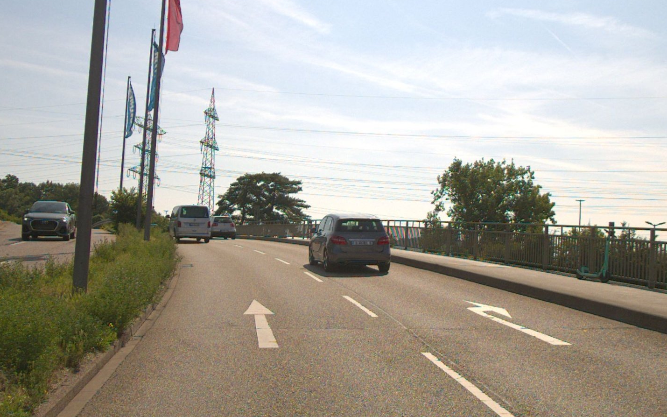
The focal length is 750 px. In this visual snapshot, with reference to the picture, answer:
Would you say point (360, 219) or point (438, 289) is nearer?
point (438, 289)

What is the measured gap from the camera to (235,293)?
14496 mm

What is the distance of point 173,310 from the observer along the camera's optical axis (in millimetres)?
11995

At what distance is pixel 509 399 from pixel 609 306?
20.2 ft

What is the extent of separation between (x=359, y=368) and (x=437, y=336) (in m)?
2.51

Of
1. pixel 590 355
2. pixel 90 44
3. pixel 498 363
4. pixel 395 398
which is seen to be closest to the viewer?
pixel 395 398

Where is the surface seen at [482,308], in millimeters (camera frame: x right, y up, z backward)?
(2484, -1591, -12744)

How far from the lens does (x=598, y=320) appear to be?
11444 mm

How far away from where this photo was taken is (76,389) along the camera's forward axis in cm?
628

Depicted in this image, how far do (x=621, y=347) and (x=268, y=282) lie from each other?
363 inches

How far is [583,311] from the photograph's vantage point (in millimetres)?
12425

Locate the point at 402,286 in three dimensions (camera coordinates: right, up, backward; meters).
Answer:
(1.49, -1.61, -16.53)

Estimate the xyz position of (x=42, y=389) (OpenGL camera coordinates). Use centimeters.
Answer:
(-213, -126, -540)

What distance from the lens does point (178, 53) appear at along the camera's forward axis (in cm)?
2599

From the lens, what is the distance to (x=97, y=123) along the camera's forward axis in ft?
35.3

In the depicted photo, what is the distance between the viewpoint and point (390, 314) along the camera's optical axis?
11.7m

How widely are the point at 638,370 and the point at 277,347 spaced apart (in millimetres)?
3842

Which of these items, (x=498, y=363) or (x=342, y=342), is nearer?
(x=498, y=363)

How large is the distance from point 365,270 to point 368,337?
1161cm

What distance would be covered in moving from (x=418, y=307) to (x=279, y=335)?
380 cm

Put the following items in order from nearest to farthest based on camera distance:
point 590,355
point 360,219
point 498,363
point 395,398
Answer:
1. point 395,398
2. point 498,363
3. point 590,355
4. point 360,219

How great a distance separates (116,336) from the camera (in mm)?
8486
